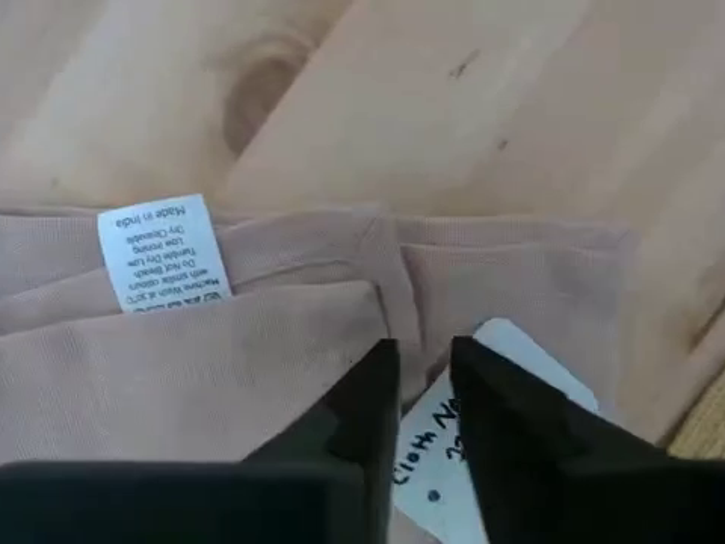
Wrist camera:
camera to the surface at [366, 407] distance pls About 7.0 cm.
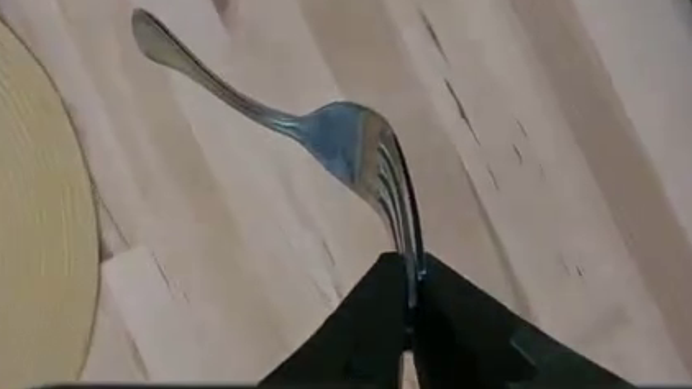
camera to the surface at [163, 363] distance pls About 31.9 cm.
